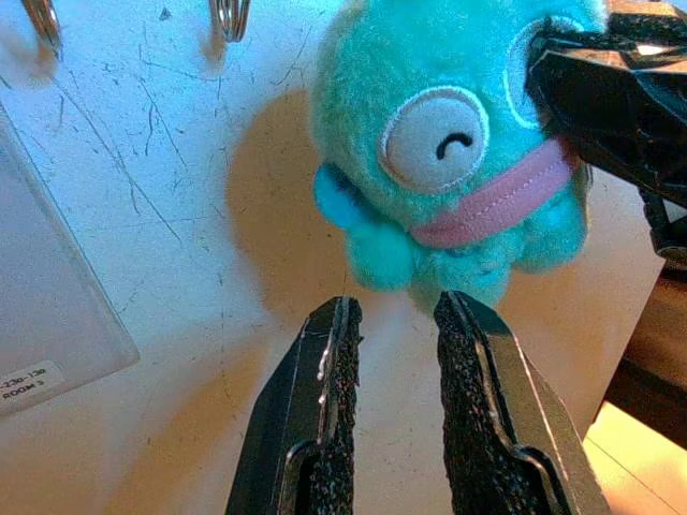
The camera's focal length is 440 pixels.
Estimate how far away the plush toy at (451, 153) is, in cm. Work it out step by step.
Physical size ≈ 6.3 cm
Endpoints: (321, 153), (572, 153)
Size in pixels = 572 - 321 = 251 px
Distance from the camera = focal length * physical size / size in pixels = 440 * 6.3 / 251 = 11.0 cm
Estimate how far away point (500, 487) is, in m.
0.064
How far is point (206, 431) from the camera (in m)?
0.170
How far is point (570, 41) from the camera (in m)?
0.099
